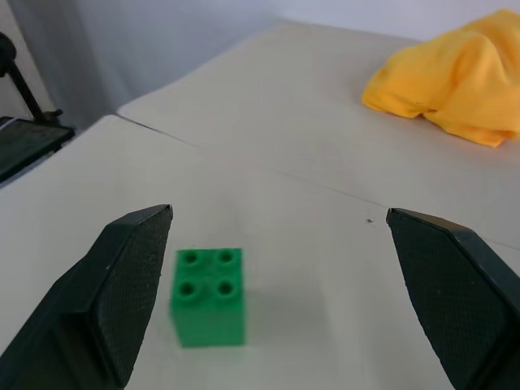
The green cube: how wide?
Around 2.9 cm
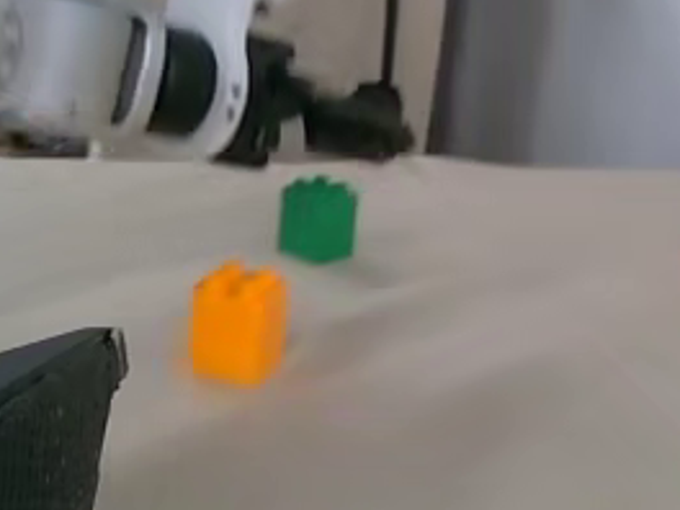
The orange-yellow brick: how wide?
Around 3.9 cm
